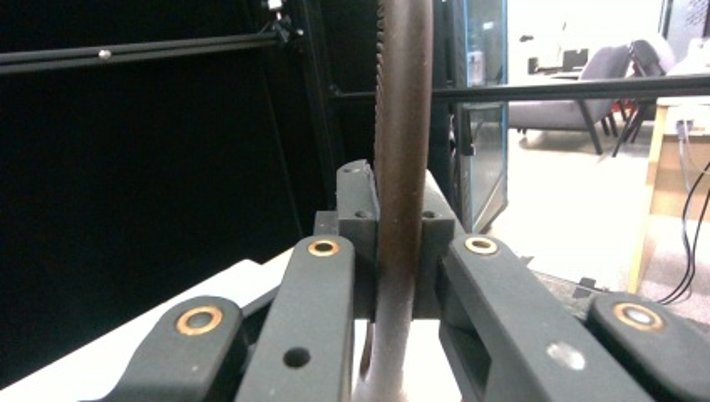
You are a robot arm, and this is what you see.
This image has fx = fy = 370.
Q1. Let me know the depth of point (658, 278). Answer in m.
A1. approximately 1.388m

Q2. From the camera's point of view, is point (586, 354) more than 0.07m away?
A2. no

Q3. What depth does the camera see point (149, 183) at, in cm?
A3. approximately 105.8cm

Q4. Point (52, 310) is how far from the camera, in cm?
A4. approximately 96.0cm

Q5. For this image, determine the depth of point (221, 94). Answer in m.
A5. approximately 1.150m

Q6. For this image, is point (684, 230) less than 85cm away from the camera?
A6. no

